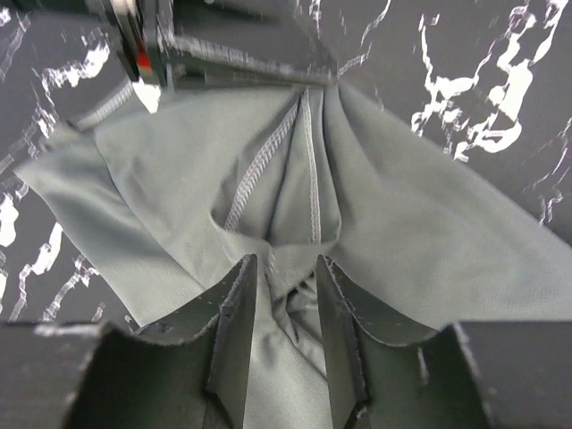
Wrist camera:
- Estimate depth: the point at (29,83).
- Around 286mm
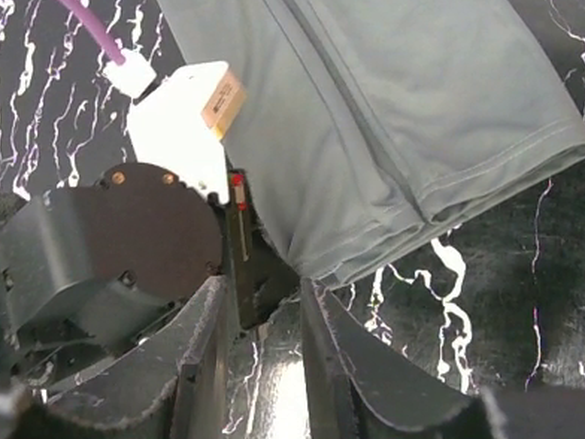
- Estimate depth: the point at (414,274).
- Around 395mm
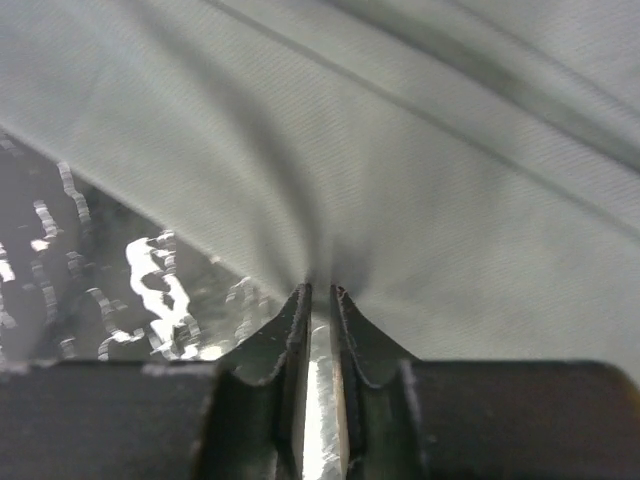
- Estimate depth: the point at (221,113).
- Around 134mm
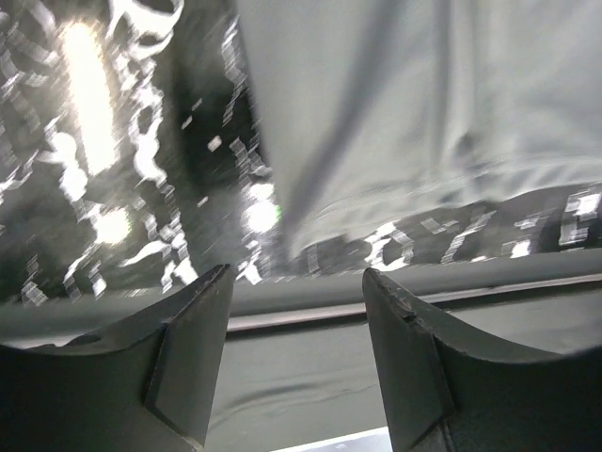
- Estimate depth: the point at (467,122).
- Around 201mm
